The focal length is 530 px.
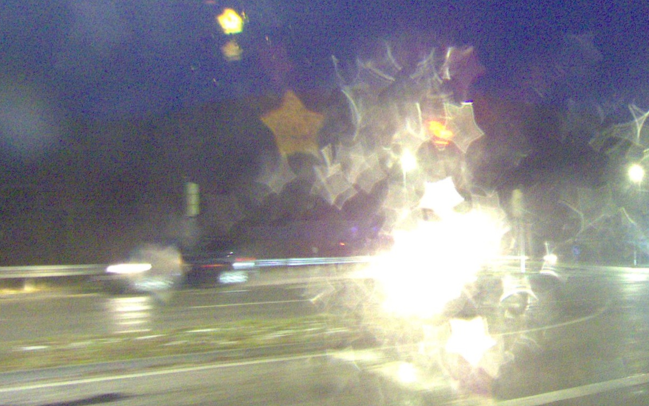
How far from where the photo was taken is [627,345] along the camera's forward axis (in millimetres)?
6698

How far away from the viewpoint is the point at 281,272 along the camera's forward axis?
22.8 meters

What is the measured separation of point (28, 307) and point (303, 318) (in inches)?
252

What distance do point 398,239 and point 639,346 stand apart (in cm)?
3124

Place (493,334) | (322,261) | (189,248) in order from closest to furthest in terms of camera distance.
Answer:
(493,334) < (189,248) < (322,261)

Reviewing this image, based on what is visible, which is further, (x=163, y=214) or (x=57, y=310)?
(x=163, y=214)

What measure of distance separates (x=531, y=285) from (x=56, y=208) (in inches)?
677

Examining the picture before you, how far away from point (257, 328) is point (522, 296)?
277 inches

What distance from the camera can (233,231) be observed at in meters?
31.8

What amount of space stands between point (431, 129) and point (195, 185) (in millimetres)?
12870

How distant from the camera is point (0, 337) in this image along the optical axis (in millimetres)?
7245

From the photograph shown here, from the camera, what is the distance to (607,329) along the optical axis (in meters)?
7.83

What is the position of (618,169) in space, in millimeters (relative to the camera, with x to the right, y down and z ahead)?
(21350, -2450, 35816)

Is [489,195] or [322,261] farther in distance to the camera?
[322,261]

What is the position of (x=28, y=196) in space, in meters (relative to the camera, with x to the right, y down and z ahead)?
(-10.86, -0.16, 21.47)

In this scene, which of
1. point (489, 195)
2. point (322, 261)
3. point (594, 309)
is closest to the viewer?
point (594, 309)

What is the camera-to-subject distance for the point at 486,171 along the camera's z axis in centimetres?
2248

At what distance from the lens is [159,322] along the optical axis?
8.83 meters

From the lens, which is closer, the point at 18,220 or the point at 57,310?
the point at 57,310

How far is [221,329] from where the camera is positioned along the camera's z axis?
7.81 m

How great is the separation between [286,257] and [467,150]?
49.4ft

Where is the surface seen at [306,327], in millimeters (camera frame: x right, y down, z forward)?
(-238, 1734, 7628)

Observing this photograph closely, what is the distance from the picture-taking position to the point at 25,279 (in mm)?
16223
